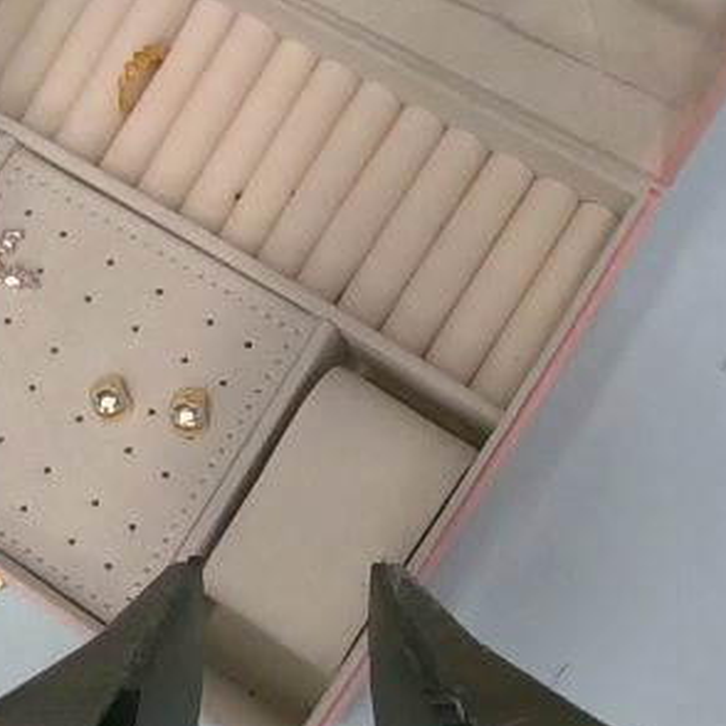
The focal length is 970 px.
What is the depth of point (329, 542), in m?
0.238
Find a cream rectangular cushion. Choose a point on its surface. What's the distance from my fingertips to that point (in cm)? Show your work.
Where the fingertips would meet: pixel (285, 585), depth ≈ 14.9 cm
Cream rectangular cushion: pixel (361, 472), depth ≈ 23.6 cm
Forward = object depth - fingertip depth = 23.6 - 14.9 = 8.7 cm
Right of the fingertips ≈ 1.8 cm
Down from the fingertips ≈ -1.8 cm
Distance = √(forward² + right² + down²) = √(8.7² + 1.8² + (-1.8)²) = 9.1 cm
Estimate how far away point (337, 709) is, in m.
0.234
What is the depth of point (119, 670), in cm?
9.8
